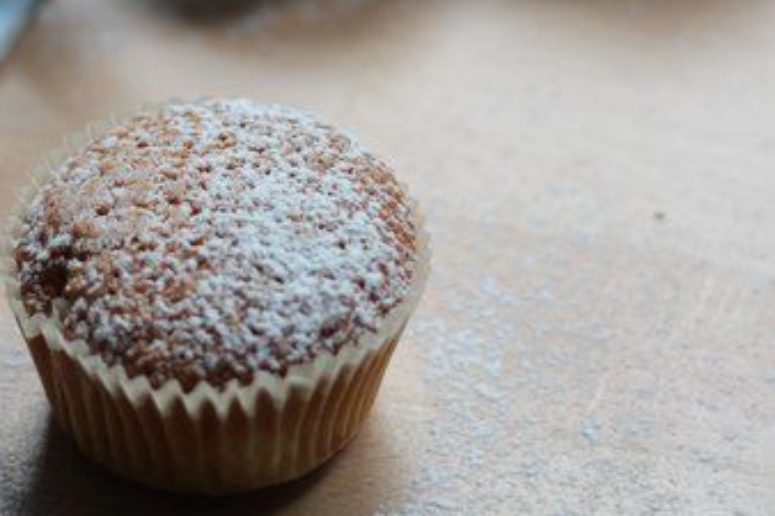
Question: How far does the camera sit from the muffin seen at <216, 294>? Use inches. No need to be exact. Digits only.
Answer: 20

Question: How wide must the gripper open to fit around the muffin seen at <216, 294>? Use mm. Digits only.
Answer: 65

